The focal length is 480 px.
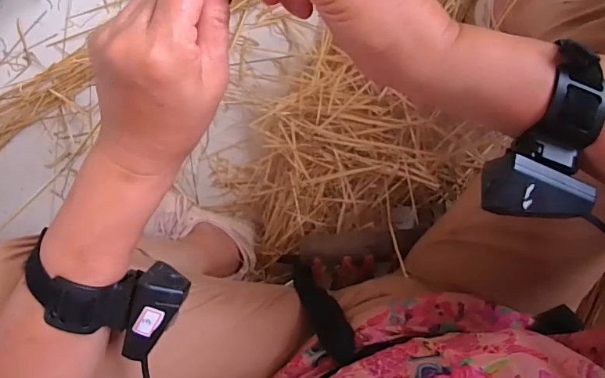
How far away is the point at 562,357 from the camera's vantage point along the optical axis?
0.238 m

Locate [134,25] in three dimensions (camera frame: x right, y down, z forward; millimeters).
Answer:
(-81, -79, 214)

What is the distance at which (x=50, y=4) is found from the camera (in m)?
0.636

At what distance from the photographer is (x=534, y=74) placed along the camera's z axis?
22.1 centimetres

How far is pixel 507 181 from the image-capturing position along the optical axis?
0.246 metres

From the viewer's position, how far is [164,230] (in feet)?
2.210

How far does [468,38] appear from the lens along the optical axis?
0.733ft

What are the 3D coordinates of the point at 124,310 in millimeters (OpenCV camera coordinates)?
(-111, 83, 293)

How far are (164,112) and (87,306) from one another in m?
0.133

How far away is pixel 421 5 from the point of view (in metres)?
0.218

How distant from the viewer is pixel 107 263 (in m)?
0.271

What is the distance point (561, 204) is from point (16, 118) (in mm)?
746

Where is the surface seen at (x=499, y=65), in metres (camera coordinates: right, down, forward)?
(0.101, -0.056, 0.222)

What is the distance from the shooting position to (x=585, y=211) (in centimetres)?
25.1
